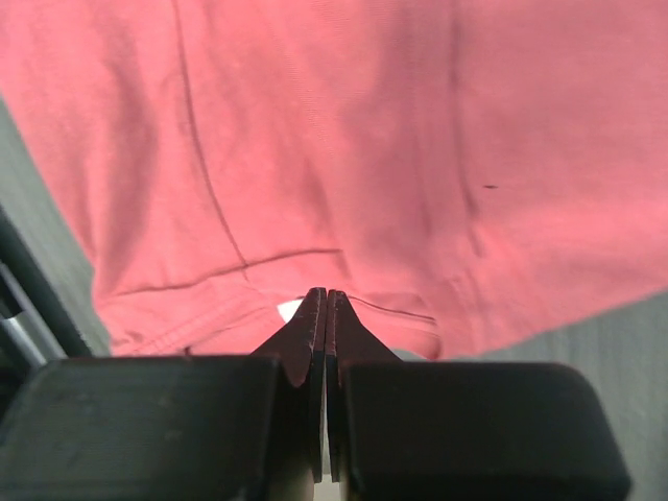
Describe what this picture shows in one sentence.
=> A dark two-fingered gripper is positioned over a pinkish-red piece of fabric, possibly a garment, lying on a grey surface.
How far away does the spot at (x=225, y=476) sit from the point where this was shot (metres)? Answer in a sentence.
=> The spot at (x=225, y=476) has a depth from the camera of 0.029 m.
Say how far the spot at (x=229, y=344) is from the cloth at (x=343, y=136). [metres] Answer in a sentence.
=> distance from the spot at (x=229, y=344) to the cloth at (x=343, y=136) is roughly 0.146 m
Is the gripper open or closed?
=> Closed, or very nearly so
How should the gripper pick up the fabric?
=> Pinch a fold or edge of the fabric between the fingertips and lift it gently so it doesn't slip or snag.
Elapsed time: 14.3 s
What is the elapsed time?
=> The elapsed time is 14.3 s.
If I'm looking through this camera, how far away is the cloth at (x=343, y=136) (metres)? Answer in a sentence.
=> Seen from the camera, the cloth at (x=343, y=136) lies at a depth of 0.197 m.
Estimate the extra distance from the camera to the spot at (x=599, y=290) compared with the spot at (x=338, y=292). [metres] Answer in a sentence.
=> The additional distance from the camera to the spot at (x=599, y=290), beyond the spot at (x=338, y=292), is 0.082 m.
